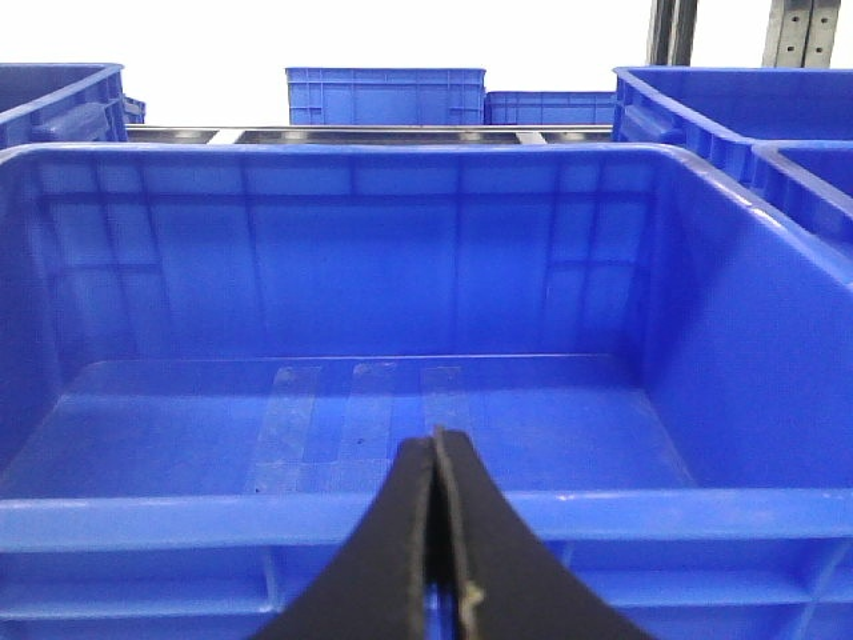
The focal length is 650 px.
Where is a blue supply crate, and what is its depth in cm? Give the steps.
Position in the image: (327, 96)
Edge pixels: (289, 96), (484, 96)
Span in the image = 484 − 289 = 195 px
Physical span ≈ 44.0 cm
Distance = focal length × physical span ÷ span in the image = 650 × 44.0 ÷ 195 = 146.7 cm
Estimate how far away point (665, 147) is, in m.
0.427
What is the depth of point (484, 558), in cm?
7.5
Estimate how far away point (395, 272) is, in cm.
45.7
